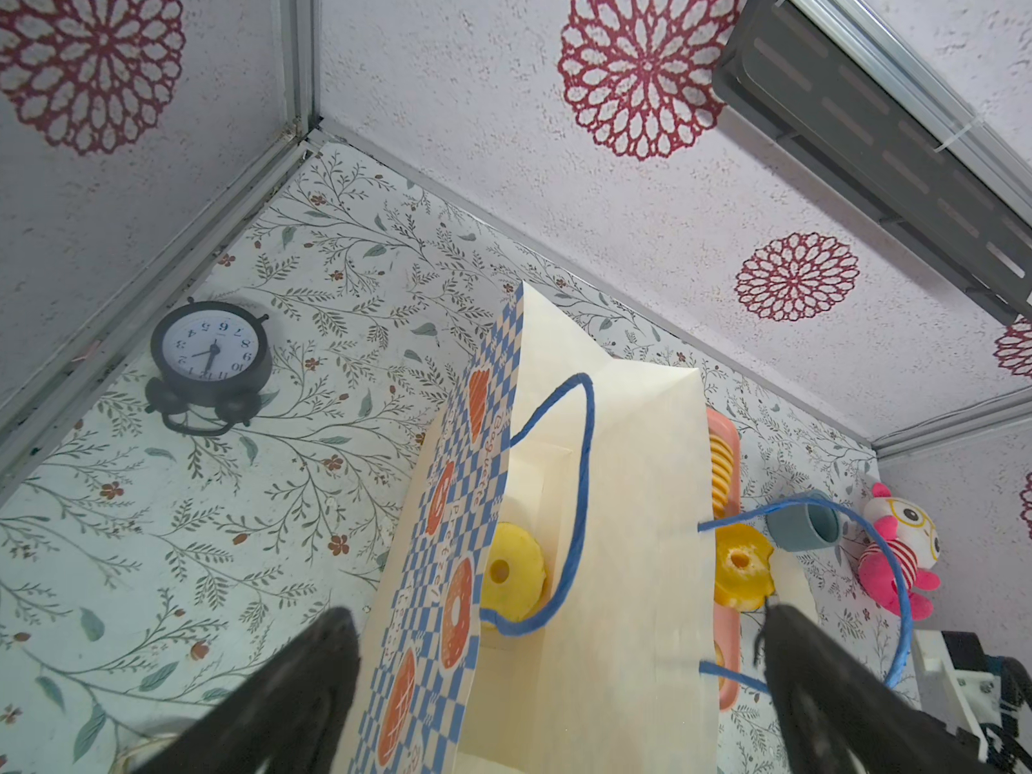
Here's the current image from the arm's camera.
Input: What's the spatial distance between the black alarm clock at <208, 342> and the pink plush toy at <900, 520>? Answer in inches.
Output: 37.8
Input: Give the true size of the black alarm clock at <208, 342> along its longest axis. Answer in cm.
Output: 11.9
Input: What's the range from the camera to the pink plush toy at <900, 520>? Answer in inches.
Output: 27.6
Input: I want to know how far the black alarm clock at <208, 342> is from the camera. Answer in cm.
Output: 40.4
